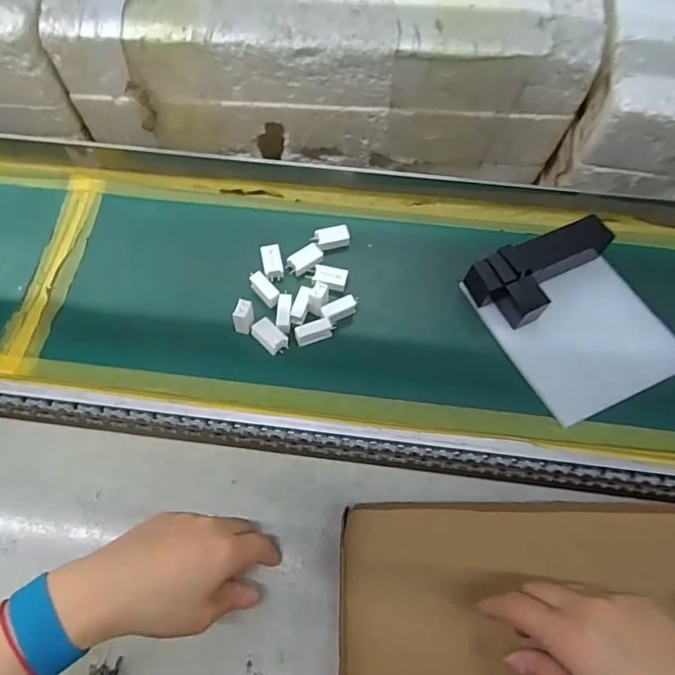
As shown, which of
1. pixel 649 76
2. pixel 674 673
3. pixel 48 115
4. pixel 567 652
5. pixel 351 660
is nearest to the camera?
pixel 674 673

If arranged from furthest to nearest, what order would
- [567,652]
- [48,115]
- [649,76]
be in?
[48,115] > [649,76] > [567,652]

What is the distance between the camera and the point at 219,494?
403 mm

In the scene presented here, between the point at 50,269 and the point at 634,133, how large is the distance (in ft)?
1.540

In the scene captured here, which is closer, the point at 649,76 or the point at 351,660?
the point at 351,660

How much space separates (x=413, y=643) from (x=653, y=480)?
0.209 metres

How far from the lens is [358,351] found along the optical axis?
34.5 centimetres

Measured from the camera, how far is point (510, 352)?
1.140 feet

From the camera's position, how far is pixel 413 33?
1.266ft

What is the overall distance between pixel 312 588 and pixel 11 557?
0.252 meters

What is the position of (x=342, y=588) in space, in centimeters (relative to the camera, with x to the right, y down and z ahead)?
(0.3, 20.2, 37.1)

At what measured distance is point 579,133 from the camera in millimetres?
433

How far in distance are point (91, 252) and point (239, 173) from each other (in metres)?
0.138

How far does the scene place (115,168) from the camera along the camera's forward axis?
0.396 meters

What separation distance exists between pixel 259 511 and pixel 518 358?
0.243 meters

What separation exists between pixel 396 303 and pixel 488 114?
0.205 meters

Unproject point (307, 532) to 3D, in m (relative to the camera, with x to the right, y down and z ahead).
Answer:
(-0.027, 0.165, 0.391)

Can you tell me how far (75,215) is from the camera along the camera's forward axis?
382mm

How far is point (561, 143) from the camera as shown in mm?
467

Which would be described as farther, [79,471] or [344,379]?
[79,471]

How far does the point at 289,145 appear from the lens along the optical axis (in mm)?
482

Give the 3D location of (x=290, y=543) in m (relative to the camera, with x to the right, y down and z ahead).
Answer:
(-0.041, 0.174, 0.388)

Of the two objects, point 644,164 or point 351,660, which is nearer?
point 351,660
